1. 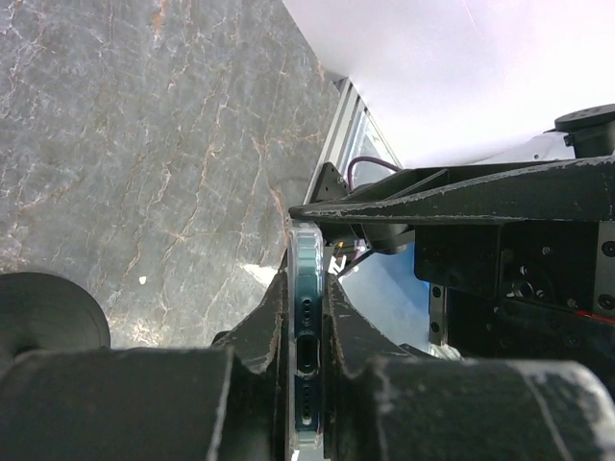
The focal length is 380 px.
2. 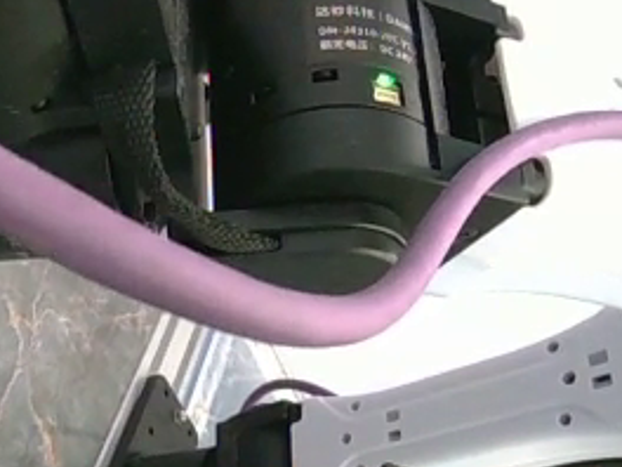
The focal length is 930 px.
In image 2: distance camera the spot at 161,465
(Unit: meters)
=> 0.566 m
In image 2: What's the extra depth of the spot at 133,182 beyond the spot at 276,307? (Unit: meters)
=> 0.087 m
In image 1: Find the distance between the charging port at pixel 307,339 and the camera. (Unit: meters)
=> 0.083 m
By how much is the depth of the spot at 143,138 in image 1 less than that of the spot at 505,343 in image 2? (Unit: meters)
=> 0.520 m
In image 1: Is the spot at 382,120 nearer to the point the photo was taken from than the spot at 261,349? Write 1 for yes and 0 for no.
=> 0
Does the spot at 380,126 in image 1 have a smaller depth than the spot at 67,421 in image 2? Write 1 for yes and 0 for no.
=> 0
